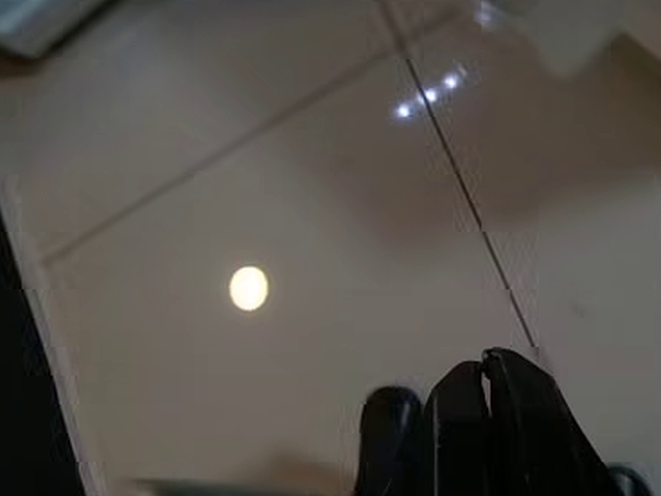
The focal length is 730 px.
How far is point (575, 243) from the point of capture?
25.32 inches

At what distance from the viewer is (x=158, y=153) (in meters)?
0.913

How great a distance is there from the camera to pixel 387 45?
2.527ft

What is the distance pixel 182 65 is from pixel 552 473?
2.928ft

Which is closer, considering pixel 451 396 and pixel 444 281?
pixel 451 396

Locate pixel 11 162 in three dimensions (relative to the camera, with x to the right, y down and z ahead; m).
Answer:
(-0.424, -0.115, 1.033)

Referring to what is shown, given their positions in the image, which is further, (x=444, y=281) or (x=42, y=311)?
(x=42, y=311)

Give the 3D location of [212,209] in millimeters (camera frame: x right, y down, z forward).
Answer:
(-134, -45, 867)

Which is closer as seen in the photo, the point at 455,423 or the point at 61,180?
the point at 455,423

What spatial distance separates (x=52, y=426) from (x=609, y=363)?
0.653 meters

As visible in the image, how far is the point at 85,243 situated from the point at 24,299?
10.0 cm

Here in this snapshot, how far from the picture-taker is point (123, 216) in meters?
0.927

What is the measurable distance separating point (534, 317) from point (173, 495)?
36.9 centimetres

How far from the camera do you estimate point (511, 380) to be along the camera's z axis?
0.303 feet

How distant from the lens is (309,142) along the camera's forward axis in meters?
0.812

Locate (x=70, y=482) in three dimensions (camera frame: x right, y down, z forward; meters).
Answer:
(-0.298, 0.273, 0.881)

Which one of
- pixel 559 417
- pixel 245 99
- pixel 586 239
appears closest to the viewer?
pixel 559 417

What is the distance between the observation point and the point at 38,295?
960 mm

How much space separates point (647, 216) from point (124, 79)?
66.1 centimetres

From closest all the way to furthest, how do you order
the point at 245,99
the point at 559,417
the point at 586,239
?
the point at 559,417 → the point at 586,239 → the point at 245,99

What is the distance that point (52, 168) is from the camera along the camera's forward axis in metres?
0.994

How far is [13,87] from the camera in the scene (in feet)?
3.428

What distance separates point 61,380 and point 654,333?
2.254 ft
